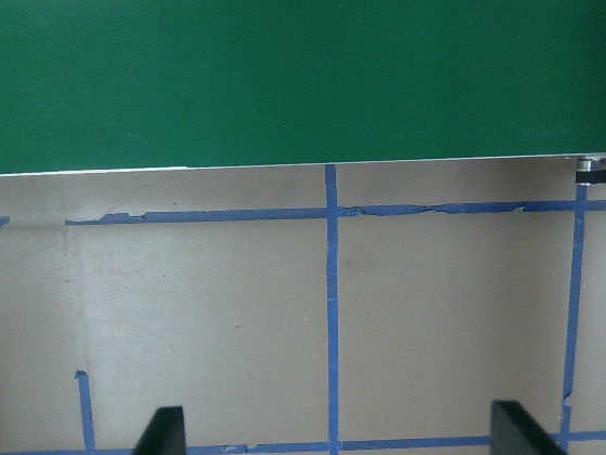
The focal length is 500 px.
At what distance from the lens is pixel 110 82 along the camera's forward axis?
379mm

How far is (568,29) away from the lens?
0.39 metres

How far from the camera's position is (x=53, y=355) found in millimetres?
486

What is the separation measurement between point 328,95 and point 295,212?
0.13 metres

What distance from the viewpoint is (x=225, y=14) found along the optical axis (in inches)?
14.79

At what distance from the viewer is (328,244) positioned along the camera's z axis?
0.48 m

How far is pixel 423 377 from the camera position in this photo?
19.81 inches

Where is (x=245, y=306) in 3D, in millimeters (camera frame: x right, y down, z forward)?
(-55, 76, 485)

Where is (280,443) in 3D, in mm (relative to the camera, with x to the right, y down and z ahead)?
(-23, 220, 509)

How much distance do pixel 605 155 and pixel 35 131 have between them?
1.463 feet

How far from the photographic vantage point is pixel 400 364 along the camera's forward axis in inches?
19.69

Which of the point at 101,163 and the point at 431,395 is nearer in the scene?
the point at 101,163

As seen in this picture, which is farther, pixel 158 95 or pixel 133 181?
pixel 133 181

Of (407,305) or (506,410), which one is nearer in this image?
(506,410)

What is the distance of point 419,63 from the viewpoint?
0.39 meters

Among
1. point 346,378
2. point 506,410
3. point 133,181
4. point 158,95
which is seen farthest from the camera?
point 346,378

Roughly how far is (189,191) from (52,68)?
0.492 feet

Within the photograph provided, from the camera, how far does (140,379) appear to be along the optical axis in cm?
49.3

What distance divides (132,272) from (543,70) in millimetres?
394

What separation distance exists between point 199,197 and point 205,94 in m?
0.11

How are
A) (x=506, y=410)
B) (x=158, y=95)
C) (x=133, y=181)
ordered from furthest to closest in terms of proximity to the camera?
(x=133, y=181) → (x=158, y=95) → (x=506, y=410)

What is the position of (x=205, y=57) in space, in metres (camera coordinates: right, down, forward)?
(-0.073, -0.128, 0.379)

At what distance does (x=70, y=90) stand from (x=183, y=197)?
0.435 ft
